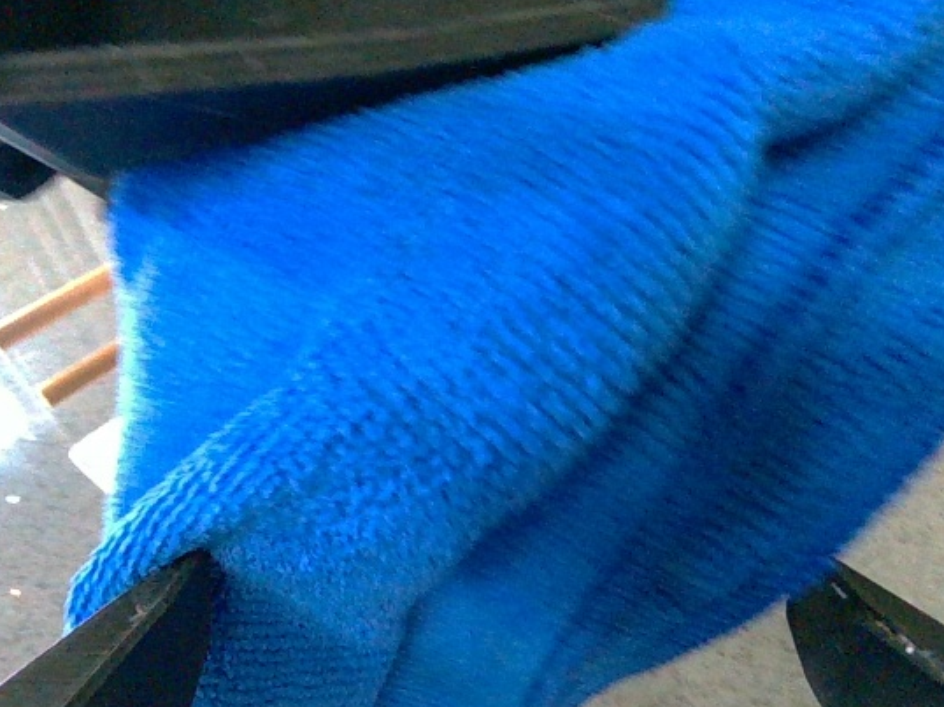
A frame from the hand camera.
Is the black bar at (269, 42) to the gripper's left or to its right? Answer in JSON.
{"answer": "left"}
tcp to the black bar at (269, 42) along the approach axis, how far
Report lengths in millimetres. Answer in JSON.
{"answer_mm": 8}
